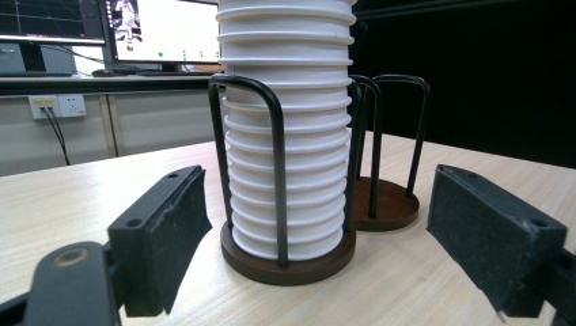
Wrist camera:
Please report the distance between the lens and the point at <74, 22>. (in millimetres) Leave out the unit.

1425

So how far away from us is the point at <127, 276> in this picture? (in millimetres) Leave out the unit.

67

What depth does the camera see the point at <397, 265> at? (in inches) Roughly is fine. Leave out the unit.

8

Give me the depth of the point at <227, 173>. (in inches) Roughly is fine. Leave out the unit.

9

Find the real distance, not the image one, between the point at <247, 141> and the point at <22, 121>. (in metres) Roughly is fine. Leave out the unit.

1.37

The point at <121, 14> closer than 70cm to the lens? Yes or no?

No

